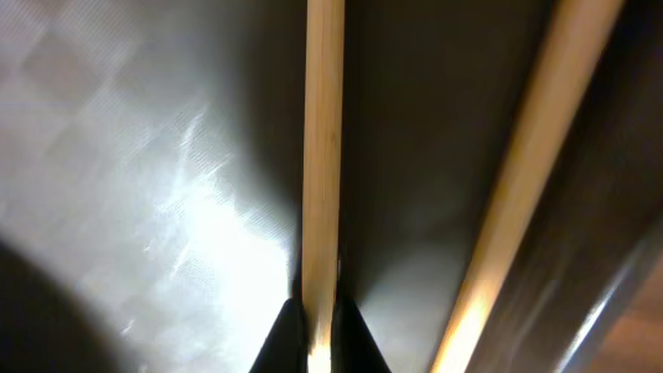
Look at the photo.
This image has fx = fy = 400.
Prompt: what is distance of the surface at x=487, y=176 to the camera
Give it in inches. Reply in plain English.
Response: The distance between the lens and the surface at x=487, y=176 is 3.2 in.

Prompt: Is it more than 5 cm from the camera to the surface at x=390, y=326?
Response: yes

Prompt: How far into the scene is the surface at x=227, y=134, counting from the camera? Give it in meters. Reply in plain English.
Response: Looking through the camera, the surface at x=227, y=134 is about 0.078 m away.

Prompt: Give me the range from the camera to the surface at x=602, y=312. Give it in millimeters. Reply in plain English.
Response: The camera sees the surface at x=602, y=312 at a depth of 100 mm.

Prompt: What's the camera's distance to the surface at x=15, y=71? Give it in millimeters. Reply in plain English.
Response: In camera coordinates, the surface at x=15, y=71 has a depth of 72 mm.

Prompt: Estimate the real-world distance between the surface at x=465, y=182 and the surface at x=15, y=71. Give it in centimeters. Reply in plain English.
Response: A string stretched from the surface at x=465, y=182 to the surface at x=15, y=71 would measure 8.9 cm.

